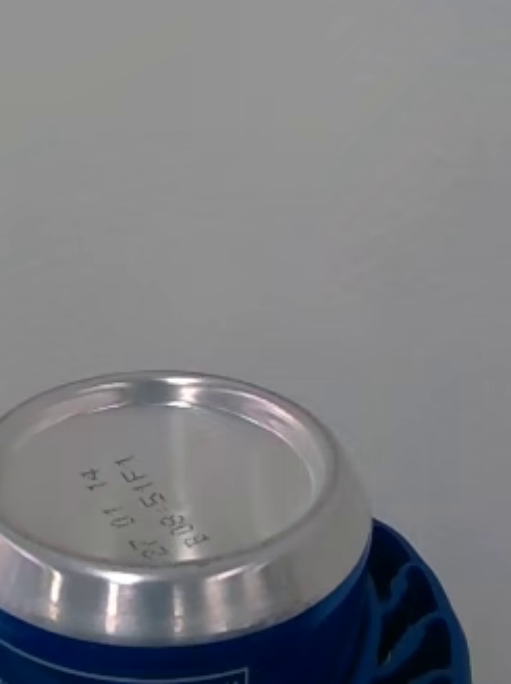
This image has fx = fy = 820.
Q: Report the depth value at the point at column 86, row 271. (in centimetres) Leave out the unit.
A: 21.9
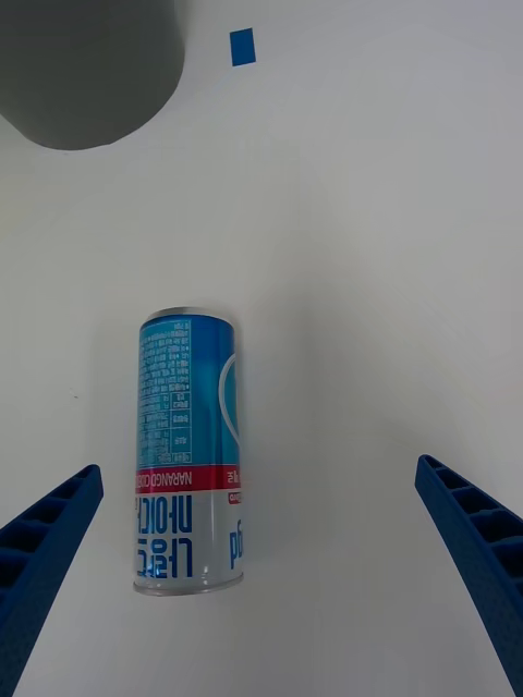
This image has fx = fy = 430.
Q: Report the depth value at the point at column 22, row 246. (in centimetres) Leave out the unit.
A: 31.1
